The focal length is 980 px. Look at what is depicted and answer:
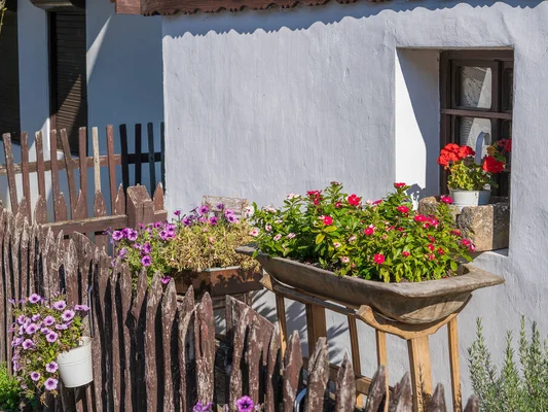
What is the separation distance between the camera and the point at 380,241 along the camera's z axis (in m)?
4.02

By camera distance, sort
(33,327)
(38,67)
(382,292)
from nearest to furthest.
(382,292)
(33,327)
(38,67)

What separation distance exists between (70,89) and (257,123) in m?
4.57

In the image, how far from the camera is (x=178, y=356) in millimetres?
3954

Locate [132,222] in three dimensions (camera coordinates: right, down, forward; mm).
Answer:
(-1043, 125, 7189)

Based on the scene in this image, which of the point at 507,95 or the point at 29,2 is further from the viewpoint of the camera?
the point at 29,2

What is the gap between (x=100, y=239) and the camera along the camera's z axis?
24.1ft

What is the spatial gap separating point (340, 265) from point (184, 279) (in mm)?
1595

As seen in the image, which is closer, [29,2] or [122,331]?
[122,331]

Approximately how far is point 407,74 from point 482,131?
478 millimetres

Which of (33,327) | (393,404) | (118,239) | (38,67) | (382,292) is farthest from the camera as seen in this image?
(38,67)

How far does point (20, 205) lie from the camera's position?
7203 mm

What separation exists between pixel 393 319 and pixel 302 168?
1.77 meters

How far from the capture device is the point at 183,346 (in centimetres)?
386

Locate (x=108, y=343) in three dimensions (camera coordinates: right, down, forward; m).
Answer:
(-0.77, 0.63, 4.52)

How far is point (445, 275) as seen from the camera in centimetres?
410

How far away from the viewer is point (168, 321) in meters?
3.94

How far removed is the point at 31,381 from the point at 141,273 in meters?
1.23

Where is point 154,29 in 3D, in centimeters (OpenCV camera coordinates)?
(-101, -150, 829)

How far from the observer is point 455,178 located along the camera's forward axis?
470cm

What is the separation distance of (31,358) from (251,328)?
5.49ft

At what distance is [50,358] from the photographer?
4.65m

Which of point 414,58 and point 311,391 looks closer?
point 311,391
